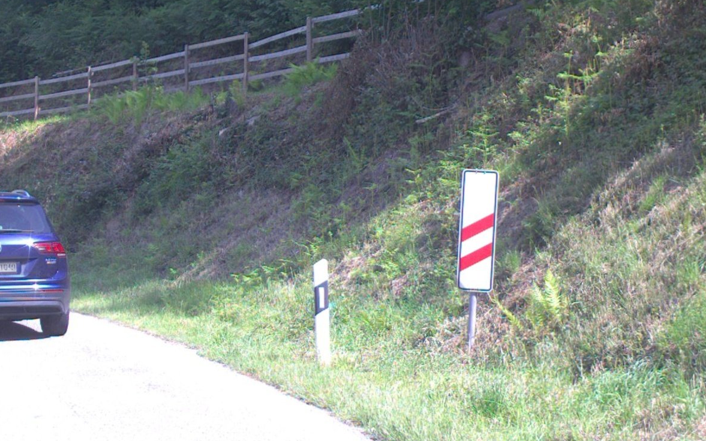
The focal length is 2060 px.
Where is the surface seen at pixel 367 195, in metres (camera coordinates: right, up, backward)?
(0.19, 0.32, -26.42)

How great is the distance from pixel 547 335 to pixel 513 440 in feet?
12.1

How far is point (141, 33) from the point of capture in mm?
51815

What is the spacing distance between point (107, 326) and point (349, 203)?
394 cm

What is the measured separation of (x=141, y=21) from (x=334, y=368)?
118 feet

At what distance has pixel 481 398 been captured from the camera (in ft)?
46.3

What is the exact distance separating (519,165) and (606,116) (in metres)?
1.25

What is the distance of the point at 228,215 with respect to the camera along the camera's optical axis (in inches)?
1209

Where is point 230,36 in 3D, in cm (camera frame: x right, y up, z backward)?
(-280, 416, -4676)

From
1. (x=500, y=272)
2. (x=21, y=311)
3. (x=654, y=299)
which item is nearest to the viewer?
(x=654, y=299)

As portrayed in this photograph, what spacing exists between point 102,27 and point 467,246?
109ft

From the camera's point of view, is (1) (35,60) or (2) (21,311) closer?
(2) (21,311)

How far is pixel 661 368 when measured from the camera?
12.5m

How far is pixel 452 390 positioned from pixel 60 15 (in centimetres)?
3940

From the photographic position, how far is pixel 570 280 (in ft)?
55.8

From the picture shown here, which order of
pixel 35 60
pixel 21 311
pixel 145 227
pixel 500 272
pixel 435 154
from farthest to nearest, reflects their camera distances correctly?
pixel 35 60, pixel 145 227, pixel 435 154, pixel 21 311, pixel 500 272

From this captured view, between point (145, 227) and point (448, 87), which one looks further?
point (145, 227)

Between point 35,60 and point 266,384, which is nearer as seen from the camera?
point 266,384

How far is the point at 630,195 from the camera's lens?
1722 cm

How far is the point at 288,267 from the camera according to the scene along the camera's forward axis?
84.7 ft

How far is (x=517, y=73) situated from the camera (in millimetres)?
25473

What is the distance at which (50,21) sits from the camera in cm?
5777

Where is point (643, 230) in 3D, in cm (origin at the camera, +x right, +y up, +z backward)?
(225, -8, -1606)
